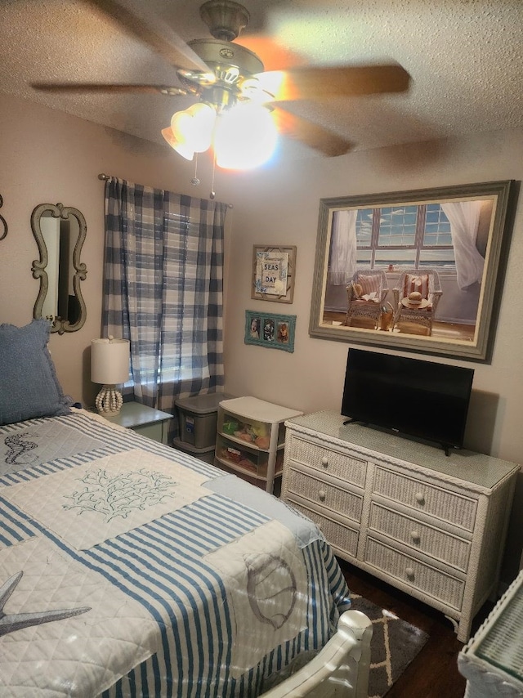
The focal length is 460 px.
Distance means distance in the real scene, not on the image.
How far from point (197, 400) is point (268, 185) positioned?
5.34 feet

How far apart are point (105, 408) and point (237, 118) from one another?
72.8 inches

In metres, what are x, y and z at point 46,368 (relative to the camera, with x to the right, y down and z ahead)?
(-1.08, 0.10, 2.31)

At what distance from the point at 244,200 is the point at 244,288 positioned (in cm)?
65

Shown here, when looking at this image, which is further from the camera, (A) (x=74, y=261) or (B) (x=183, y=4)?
(A) (x=74, y=261)

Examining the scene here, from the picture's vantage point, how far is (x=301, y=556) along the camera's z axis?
1.45 metres

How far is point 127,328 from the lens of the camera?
9.89ft

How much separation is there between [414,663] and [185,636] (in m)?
1.35

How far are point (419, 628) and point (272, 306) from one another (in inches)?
82.5

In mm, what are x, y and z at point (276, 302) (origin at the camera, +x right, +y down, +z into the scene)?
(108, -335, 3279)

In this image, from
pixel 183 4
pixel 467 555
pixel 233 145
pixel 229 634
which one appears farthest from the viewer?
pixel 467 555

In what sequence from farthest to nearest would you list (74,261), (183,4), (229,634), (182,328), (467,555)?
(182,328) > (74,261) > (467,555) > (183,4) > (229,634)

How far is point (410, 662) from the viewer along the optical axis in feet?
6.35

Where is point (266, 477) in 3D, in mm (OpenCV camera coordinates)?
(34, 832, 2975)

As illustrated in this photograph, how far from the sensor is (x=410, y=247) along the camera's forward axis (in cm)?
258

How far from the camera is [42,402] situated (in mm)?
2234

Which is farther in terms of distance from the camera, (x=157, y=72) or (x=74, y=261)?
(x=74, y=261)

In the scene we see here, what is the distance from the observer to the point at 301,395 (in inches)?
125

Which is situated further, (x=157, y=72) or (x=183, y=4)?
(x=157, y=72)

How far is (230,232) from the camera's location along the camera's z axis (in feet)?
11.6

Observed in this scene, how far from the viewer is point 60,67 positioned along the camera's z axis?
6.35 ft

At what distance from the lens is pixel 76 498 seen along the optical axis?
1.51 metres

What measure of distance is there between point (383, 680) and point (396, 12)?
2379mm
